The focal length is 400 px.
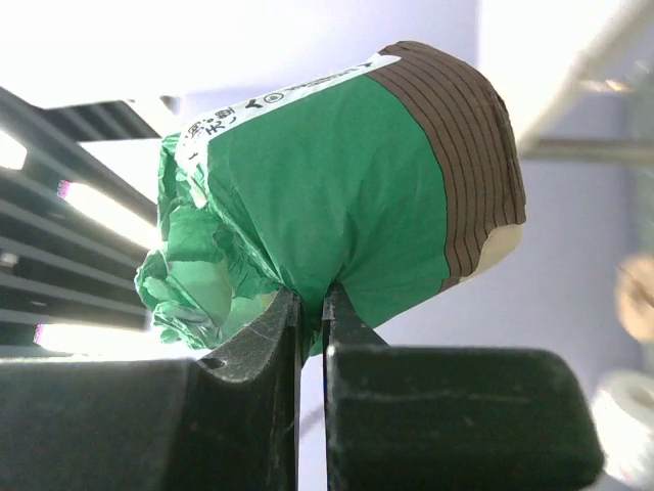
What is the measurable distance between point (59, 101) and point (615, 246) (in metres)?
1.168

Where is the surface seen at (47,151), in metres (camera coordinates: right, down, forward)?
(-1.967, -0.621, 2.721)

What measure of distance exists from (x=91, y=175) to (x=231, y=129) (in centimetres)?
346.3

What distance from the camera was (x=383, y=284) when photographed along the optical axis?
0.143 m

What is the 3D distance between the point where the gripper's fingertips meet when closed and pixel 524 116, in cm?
21.6

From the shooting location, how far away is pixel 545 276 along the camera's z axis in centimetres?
70.5

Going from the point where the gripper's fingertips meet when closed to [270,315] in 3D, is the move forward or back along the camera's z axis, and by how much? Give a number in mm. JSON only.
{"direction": "back", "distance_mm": 44}

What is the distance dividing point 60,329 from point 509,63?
11.405 feet

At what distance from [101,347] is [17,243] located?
42.04 inches

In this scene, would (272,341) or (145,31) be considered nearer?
(272,341)

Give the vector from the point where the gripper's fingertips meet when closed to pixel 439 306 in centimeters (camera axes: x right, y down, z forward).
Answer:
(19.2, 9.7, 57.2)

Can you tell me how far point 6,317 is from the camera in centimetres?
262.5

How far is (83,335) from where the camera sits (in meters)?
3.099

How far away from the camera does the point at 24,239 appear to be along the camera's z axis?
8.774ft

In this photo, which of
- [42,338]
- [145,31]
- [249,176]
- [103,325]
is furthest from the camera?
[103,325]

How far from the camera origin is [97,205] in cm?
312.2

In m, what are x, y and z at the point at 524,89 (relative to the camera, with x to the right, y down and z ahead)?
(0.133, -0.107, 0.279)

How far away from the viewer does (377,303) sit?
145mm

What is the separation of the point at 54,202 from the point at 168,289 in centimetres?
331.3

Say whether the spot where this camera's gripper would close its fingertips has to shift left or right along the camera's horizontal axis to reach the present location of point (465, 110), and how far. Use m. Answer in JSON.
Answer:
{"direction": "right", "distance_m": 0.049}

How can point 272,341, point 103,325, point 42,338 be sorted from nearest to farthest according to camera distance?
1. point 272,341
2. point 42,338
3. point 103,325

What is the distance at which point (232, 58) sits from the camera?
0.727m

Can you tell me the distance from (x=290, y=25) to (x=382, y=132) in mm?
600

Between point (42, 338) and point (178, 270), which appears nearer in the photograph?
point (178, 270)

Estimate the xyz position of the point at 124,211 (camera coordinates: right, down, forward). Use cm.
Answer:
(-176.2, -26.2, 334.0)

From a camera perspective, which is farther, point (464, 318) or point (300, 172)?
point (464, 318)

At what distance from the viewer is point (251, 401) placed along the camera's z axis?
4.9 cm
